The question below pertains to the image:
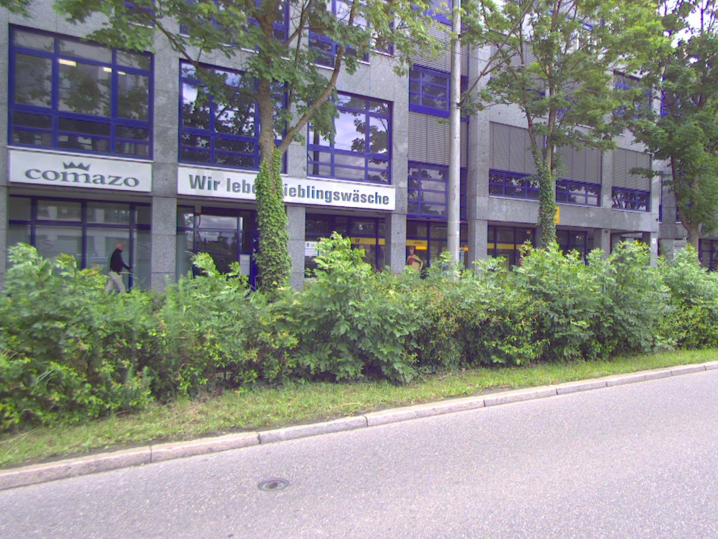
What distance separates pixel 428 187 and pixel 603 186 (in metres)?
9.44

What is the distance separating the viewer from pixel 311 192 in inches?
617

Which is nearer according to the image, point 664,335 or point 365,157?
point 664,335

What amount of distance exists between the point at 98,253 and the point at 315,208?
23.0 ft

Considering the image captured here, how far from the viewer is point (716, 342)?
8.99 m

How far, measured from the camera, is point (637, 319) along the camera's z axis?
7870 millimetres

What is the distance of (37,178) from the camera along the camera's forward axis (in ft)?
40.8

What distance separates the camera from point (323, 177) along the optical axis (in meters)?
16.1

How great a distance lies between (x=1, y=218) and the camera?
1236cm

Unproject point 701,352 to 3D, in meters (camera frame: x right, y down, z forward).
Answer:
(5.80, 1.35, 8.26)

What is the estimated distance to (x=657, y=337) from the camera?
8.53 meters

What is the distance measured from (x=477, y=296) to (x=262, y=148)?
6.25 metres

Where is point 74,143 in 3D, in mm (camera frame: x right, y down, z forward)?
(-7125, -3040, 13047)

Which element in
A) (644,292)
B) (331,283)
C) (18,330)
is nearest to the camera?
(18,330)

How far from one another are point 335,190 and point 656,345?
10262 mm

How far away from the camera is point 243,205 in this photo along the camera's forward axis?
17.6m

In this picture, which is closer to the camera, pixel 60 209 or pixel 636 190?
pixel 60 209

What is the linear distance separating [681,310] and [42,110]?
14.8 m

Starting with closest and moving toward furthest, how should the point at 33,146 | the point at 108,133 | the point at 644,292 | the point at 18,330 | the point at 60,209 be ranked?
the point at 18,330 → the point at 644,292 → the point at 33,146 → the point at 108,133 → the point at 60,209

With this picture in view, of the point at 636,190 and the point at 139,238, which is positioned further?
the point at 636,190

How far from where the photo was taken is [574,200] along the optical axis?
71.7 ft

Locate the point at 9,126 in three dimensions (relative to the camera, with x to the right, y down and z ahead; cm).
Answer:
(-825, -325, 1238)

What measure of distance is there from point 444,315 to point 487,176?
14.2 metres
